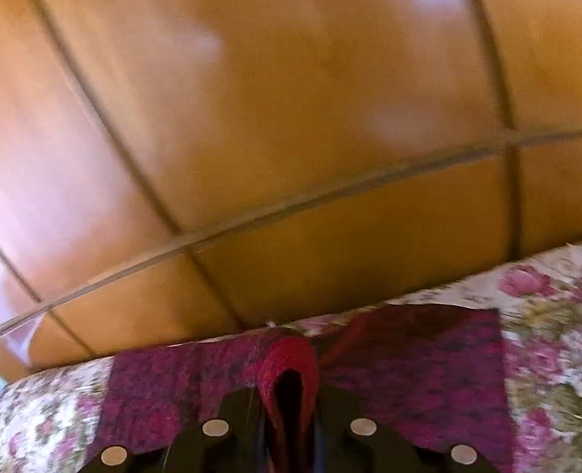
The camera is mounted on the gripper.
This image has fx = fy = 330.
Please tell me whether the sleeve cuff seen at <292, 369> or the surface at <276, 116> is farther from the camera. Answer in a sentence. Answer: Out of the sleeve cuff seen at <292, 369> and the surface at <276, 116>, the one further from the camera is the surface at <276, 116>.
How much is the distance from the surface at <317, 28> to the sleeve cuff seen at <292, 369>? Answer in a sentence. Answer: The segment joining the surface at <317, 28> and the sleeve cuff seen at <292, 369> has a length of 26.7 cm.
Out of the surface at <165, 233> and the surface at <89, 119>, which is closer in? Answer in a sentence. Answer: When the surface at <165, 233> and the surface at <89, 119> are compared by distance to the camera, the closer is the surface at <89, 119>.
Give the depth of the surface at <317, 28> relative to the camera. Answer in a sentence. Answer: The distance from the camera to the surface at <317, 28> is 24.0 cm.
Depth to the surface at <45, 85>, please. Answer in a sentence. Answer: The depth of the surface at <45, 85> is 27.0 cm.
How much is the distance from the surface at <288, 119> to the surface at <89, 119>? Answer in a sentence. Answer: The surface at <288, 119> and the surface at <89, 119> are 22.0 cm apart.
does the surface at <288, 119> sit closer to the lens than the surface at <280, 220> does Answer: Yes.
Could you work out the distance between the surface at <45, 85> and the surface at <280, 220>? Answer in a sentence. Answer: Measured point to point, the surface at <45, 85> and the surface at <280, 220> are 32.7 cm apart.
